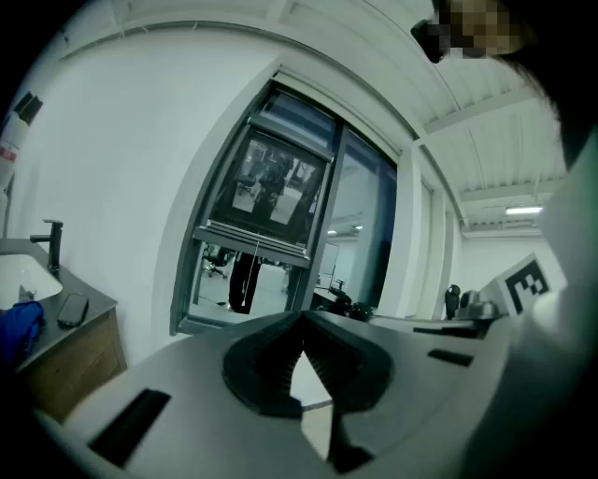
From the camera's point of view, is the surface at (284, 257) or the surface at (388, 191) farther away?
surface at (388, 191)

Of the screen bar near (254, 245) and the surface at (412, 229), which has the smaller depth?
screen bar near (254, 245)

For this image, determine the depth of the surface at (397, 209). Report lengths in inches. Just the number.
50.4

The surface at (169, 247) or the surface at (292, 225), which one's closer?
surface at (169, 247)

